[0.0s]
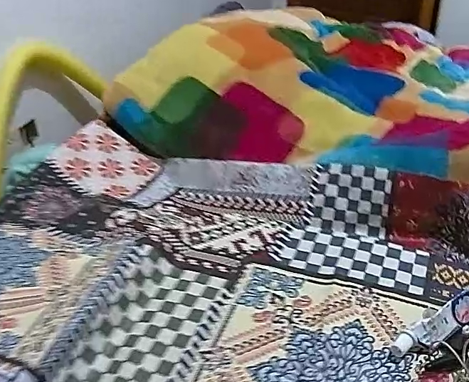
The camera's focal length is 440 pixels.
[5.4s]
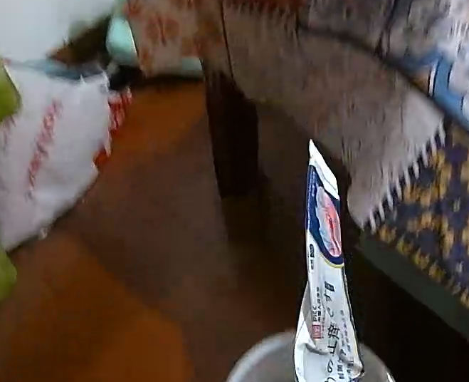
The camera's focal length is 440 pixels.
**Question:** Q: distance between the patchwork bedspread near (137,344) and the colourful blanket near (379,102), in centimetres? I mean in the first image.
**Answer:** About 51.4 cm

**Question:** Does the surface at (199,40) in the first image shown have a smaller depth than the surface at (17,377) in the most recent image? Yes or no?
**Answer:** No

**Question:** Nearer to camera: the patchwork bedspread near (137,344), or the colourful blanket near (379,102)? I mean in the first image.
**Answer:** The patchwork bedspread

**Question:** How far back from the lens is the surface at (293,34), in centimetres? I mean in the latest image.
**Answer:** About 35.9 cm

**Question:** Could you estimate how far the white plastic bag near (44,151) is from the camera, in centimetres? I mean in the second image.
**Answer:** About 69.0 cm

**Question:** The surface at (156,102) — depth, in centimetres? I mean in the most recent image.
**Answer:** About 90.9 cm

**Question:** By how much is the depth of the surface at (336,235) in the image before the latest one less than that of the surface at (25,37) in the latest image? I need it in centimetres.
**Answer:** 41.9 cm

